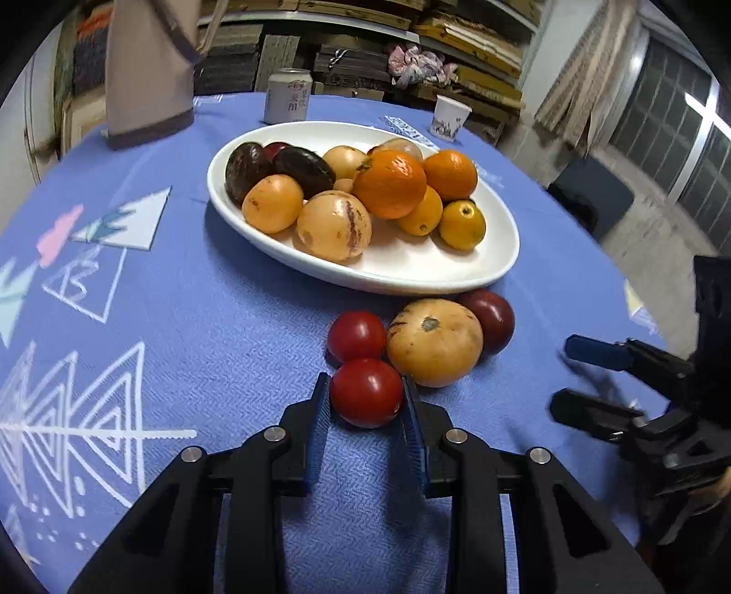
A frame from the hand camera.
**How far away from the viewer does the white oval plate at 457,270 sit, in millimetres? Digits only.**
195

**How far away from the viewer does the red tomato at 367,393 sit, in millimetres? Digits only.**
104

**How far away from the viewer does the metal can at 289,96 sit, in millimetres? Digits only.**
294

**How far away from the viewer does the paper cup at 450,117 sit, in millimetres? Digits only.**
425

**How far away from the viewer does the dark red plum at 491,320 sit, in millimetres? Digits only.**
138

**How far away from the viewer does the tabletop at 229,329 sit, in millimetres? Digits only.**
134

